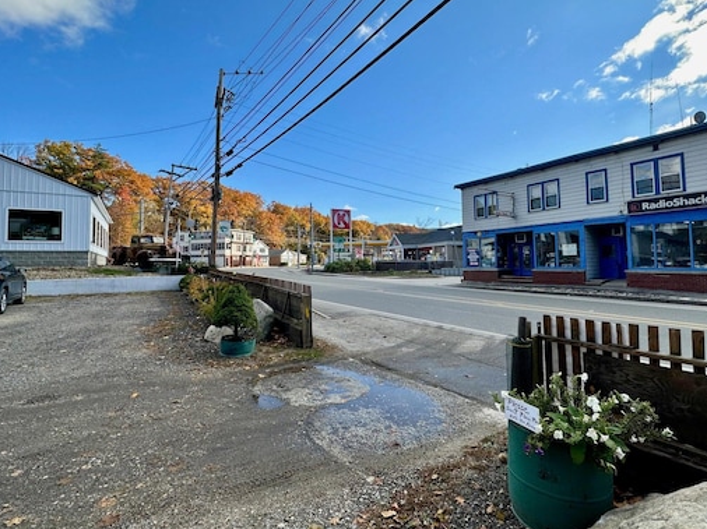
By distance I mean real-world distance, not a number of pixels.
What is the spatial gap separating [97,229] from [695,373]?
2621 centimetres

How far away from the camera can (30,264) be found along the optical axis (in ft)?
59.3

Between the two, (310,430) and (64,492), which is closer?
(64,492)

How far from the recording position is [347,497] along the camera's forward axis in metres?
2.87

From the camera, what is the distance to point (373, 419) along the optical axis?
4.26m

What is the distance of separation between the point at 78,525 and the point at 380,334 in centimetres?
659

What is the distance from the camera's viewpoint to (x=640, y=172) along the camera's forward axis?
16877mm

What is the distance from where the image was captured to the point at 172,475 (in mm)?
3223

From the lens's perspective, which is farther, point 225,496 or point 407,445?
point 407,445

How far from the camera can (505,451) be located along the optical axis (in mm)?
3406

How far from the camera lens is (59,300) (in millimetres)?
14047

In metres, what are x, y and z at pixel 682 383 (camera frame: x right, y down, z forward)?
(2.05, 0.74, 2.52)

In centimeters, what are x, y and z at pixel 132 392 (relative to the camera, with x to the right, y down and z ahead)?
(-264, 153, 514)

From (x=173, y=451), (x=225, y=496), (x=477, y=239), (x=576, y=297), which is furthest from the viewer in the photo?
(x=477, y=239)

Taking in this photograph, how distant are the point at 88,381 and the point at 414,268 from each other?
37.2 m

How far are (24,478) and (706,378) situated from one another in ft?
15.4

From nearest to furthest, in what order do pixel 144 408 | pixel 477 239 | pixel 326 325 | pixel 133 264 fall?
pixel 144 408, pixel 326 325, pixel 477 239, pixel 133 264

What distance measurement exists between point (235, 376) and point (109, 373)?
1756 mm

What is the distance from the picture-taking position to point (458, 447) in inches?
141

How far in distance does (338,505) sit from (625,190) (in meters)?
19.5

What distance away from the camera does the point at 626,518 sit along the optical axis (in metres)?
2.04

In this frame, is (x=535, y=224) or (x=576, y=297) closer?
(x=576, y=297)

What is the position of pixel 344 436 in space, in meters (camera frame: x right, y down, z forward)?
(-0.07, 1.57, 3.88)
